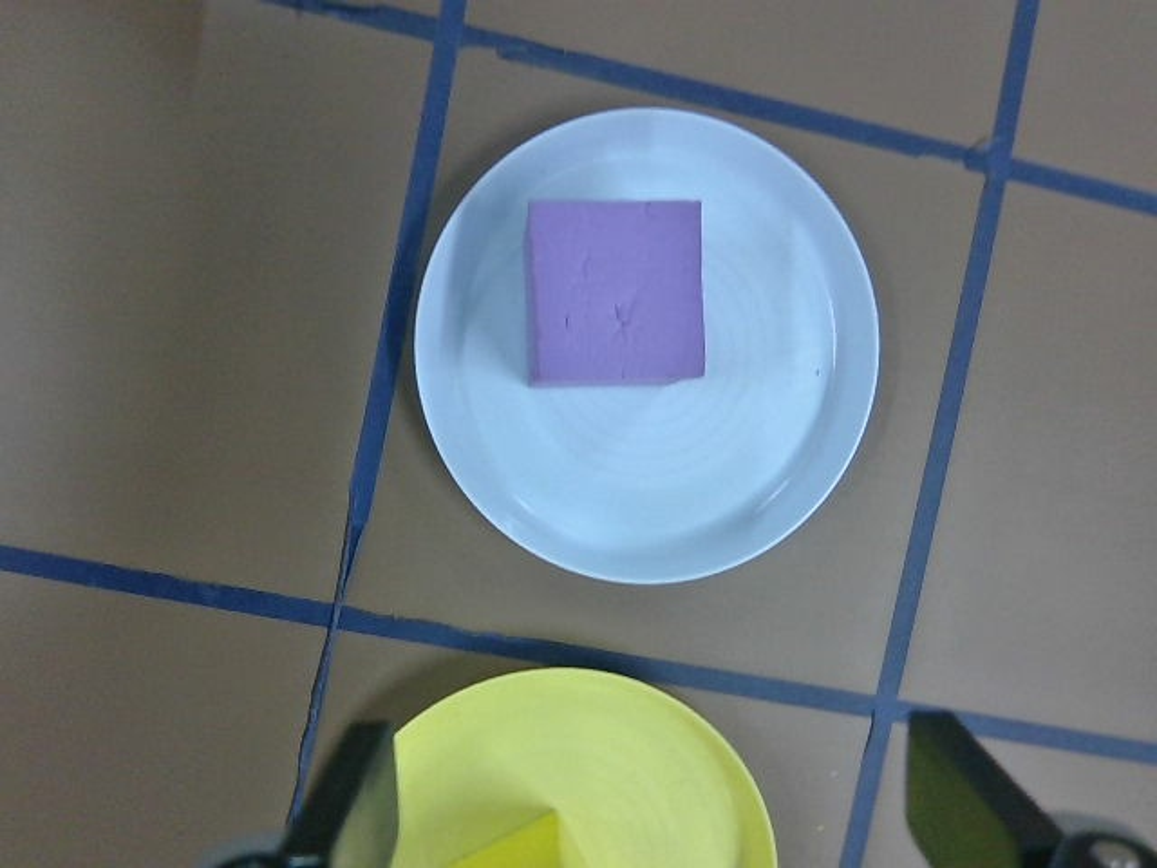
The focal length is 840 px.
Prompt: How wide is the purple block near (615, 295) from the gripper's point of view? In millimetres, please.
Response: 60 millimetres.

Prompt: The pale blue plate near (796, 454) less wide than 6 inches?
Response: No.

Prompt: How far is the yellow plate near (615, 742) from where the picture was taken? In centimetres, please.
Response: 35.5 centimetres.

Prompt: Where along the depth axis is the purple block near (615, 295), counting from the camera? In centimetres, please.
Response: 28.7 centimetres.

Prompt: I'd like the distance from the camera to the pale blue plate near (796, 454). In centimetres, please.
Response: 35.8 centimetres.

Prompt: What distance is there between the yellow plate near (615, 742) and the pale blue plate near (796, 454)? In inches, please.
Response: 5.7 inches.

